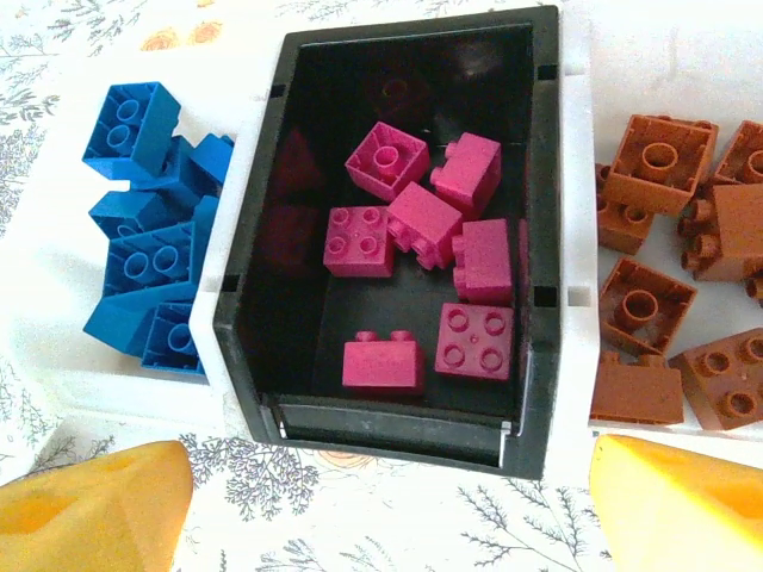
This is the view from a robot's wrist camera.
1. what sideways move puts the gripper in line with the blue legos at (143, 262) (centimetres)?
12 centimetres to the left.
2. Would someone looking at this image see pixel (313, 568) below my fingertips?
Yes.
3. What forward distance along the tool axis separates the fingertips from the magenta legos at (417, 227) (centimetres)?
Approx. 14 centimetres.
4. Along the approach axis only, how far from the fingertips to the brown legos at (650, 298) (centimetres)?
Approx. 10 centimetres.
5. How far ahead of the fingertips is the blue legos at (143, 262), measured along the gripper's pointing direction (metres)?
Approx. 0.14 metres.
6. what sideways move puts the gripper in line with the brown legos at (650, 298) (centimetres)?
11 centimetres to the right.
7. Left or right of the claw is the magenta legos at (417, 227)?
Right.
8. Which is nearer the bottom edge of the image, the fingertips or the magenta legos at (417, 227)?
The fingertips.
